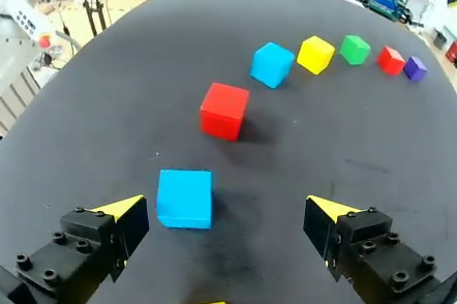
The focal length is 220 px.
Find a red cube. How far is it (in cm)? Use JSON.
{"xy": [225, 101], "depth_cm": 16.0}
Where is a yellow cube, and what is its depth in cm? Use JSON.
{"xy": [315, 53], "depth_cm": 22.5}
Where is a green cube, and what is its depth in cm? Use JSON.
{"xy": [355, 50], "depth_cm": 25.1}
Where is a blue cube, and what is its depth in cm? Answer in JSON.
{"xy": [184, 189], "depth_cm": 11.8}
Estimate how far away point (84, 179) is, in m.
0.139
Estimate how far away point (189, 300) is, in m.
0.100
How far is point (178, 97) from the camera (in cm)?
19.9
